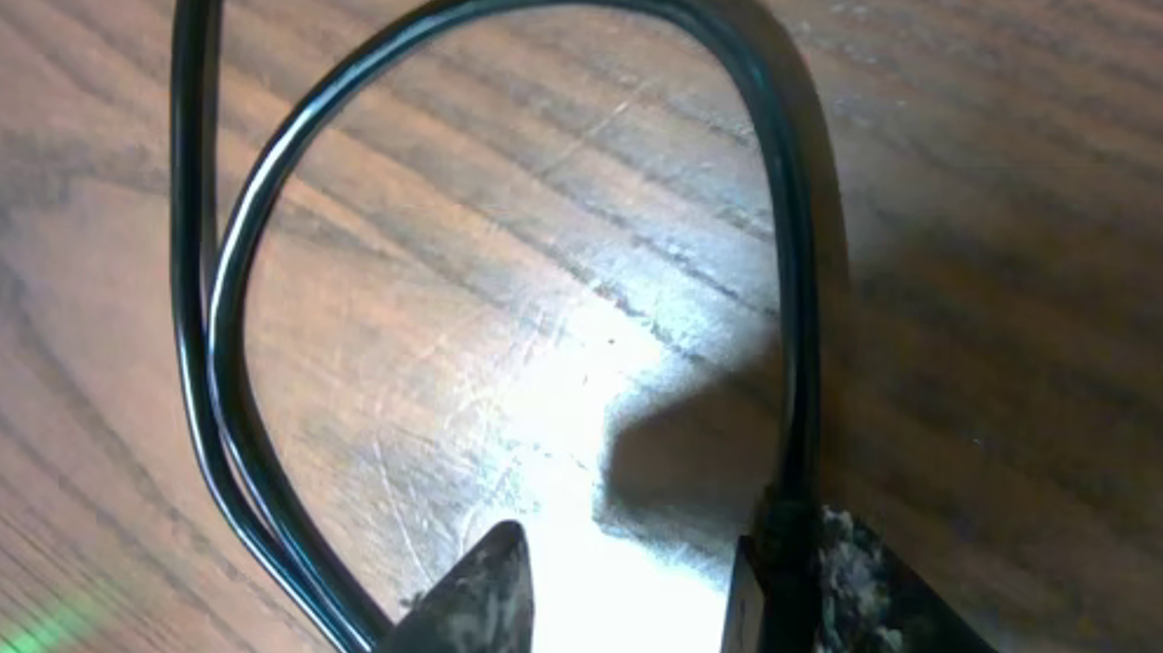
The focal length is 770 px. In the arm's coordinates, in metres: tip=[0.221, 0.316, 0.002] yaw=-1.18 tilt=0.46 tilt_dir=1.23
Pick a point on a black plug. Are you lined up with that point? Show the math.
Black plug: pixel (771, 593)
Where the gripper would land: (686, 559)
Gap right in the image ≈ 0.016 m
Gap up in the image ≈ 0.005 m (measured parallel to the ground, though from here the point appears below the landing spot)
Image right, in the arm's axes = (cos(yaw), sin(yaw)) = (cos(-1.18), sin(-1.18)) = (0.381, -0.925)
Image up, in the arm's axes = (-sin(yaw), cos(yaw)) = (0.925, 0.381)
Move = gap right × image right + gap up × image up = 0.016 × (0.381, -0.925) + 0.005 × (0.925, 0.381) = (0.011, -0.013) m
Goal = tip + move = (0.221, 0.316) + (0.011, -0.013) = (0.232, 0.303) m
Distance to move = √(0.011² + (-0.013)²) = 0.017 m
Lined up (within 0.02 m)? 0.017 < 0.02, so yes
